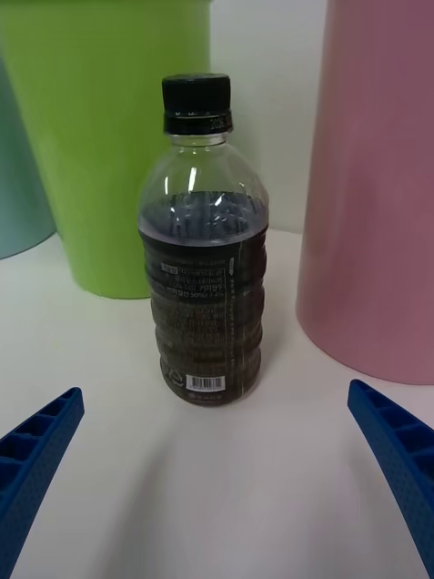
Input: I need the depth offset of point (249, 117) relative to the bottle seen at (203, 245), please. Give it in cm.
Output: 21.4
Input: What's the range from the camera to point (136, 207) (cm)?
Output: 27.0
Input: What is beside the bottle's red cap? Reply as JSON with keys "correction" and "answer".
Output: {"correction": "The bottle's cap is black, not red.", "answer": "A green container is behind it on the left and a pink one is on the right."}
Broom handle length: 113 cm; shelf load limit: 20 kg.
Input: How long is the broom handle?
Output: 113 cm
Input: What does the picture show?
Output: A clear plastic bottle of dark liquid with a black cap stands on a white surface among colourful containers, with blue gripper fingers at the edges.
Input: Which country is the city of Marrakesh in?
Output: Morocco
Input: Point (383, 553): less than 10 cm from camera? True or false?
Output: False.
